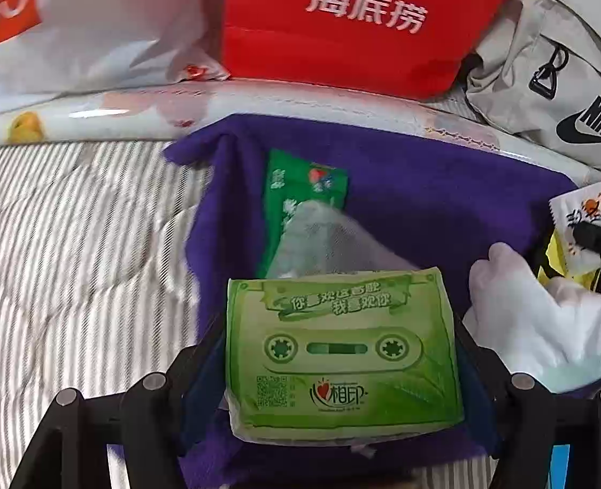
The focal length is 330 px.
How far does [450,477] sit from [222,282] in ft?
0.60

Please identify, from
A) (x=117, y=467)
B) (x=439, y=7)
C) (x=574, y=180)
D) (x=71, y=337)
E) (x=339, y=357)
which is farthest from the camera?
(x=574, y=180)

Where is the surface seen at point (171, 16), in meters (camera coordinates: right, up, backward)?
(-0.104, 0.168, -0.191)

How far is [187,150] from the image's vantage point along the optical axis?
194 mm

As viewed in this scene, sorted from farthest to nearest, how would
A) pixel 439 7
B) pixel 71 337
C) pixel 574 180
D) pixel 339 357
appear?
pixel 574 180, pixel 439 7, pixel 71 337, pixel 339 357

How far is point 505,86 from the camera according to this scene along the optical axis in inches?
10.35

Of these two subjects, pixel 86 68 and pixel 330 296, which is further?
pixel 86 68

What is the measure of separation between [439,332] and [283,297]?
0.05 m

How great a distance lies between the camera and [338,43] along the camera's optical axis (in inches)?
9.38

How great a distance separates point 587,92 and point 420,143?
0.24 metres

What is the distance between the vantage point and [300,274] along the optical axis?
0.18 meters

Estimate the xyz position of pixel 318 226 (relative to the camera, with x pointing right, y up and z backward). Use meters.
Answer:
(0.010, 0.011, -0.193)

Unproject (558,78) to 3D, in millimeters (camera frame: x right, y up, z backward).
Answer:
(264, 173, -230)

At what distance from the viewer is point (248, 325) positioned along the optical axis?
9.9 cm

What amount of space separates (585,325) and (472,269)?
0.08m

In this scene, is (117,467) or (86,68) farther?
(86,68)

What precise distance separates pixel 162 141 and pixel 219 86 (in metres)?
0.06

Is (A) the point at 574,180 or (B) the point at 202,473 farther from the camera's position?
(A) the point at 574,180

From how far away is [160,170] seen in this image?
216 millimetres

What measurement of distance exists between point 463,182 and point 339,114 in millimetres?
117

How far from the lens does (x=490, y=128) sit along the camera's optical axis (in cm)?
26.2

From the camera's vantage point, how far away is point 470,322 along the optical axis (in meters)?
0.18

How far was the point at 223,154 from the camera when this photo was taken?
0.608ft
